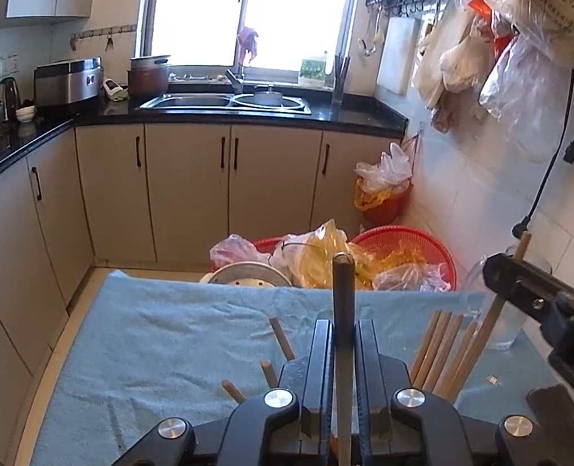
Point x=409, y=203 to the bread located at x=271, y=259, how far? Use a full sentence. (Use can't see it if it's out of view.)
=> can't see it
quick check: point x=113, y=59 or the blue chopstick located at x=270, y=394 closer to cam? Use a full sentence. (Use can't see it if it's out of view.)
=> can't see it
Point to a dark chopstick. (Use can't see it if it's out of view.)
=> x=342, y=316
